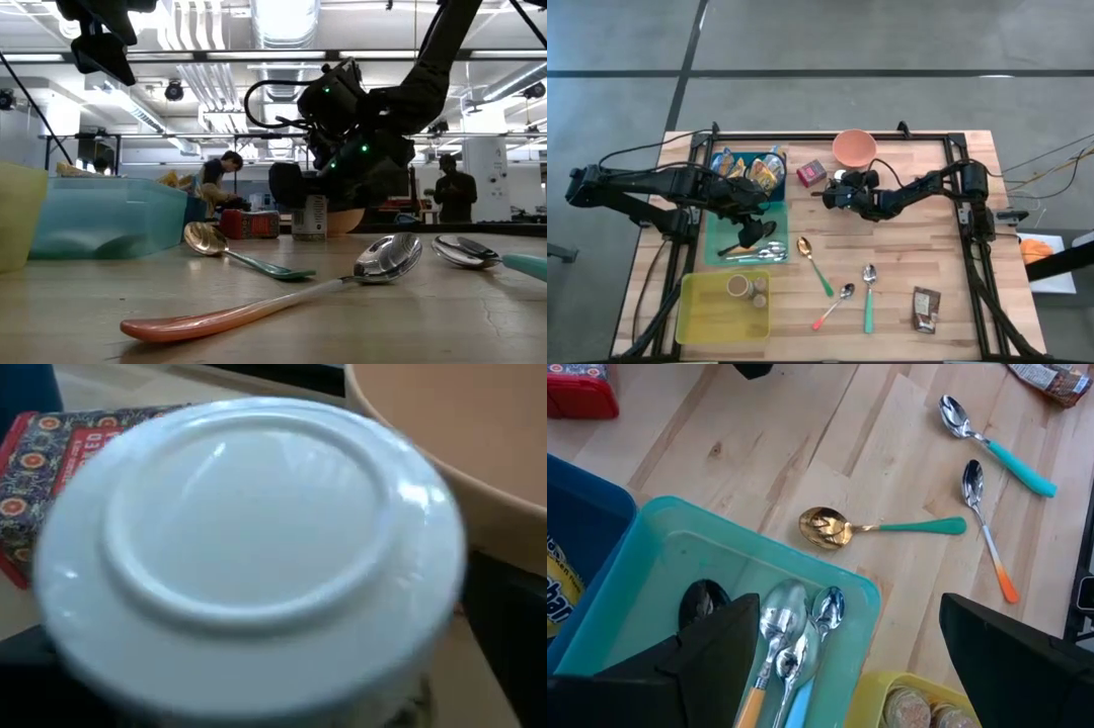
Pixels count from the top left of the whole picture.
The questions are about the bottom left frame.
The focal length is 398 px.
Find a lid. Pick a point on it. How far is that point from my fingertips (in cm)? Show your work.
Where the fingertips would meet: at (333, 575), depth ≈ 10.9 cm
Lid: at (248, 539), depth ≈ 3.9 cm
Forward = object depth - fingertip depth = 3.9 - 10.9 = -7.0 cm
Right of the fingertips ≈ -1.5 cm
Down from the fingertips ≈ -1.5 cm
Straight-line distance = √(forward² + right² + down²) = √((-7.0)² + (-1.5)² + (-1.5)²) = 7.3 cm
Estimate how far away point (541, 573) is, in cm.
9.2
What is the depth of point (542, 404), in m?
0.179
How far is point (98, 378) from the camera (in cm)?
28.2
